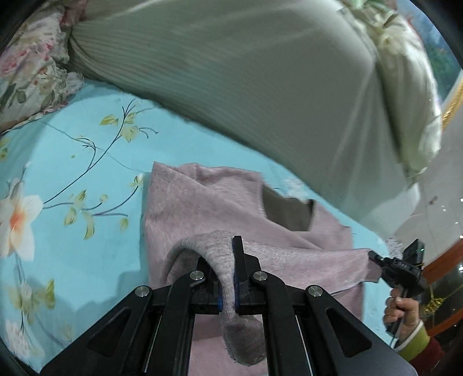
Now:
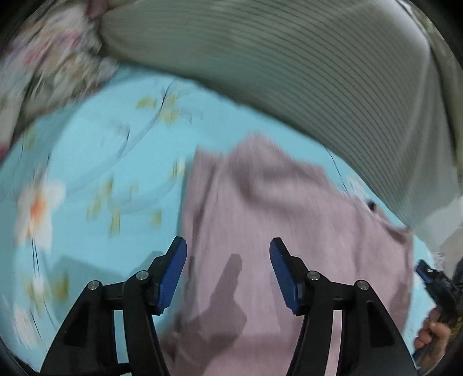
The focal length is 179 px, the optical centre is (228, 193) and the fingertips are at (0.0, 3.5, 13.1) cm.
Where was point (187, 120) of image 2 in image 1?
[144, 135]
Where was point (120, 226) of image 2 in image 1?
[94, 232]
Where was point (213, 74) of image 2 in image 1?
[166, 92]
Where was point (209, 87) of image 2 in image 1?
[163, 105]
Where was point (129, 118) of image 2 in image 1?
[94, 133]
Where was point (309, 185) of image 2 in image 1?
[250, 190]
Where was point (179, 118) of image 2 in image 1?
[137, 133]
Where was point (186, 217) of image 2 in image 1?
[148, 224]
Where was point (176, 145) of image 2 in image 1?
[136, 158]
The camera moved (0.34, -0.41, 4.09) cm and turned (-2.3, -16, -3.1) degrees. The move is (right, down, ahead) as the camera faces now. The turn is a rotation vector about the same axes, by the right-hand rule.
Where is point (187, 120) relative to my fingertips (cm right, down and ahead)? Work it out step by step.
In image 1: (144, 135)
Lens distortion: too large to triangulate
Depth ≈ 21.6 cm
Right of the camera ≈ -5.4 cm
Down from the camera ≈ -9.6 cm
From the fingertips = (right, down, depth) - fingertips = (-5.4, -9.6, 21.6) - (0.0, 3.5, 13.1) = (-5.4, -13.1, 8.5) cm
Between the fingers? no
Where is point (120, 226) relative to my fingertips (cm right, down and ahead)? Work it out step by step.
In image 1: (94, 232)
Lens distortion: too large to triangulate
Depth ≈ 15.2 cm
Right of the camera ≈ -10.6 cm
Down from the camera ≈ 3.3 cm
From the fingertips = (right, down, depth) - fingertips = (-10.6, 3.3, 15.2) - (0.0, 3.5, 13.1) = (-10.6, -0.2, 2.1) cm
Between the fingers? no
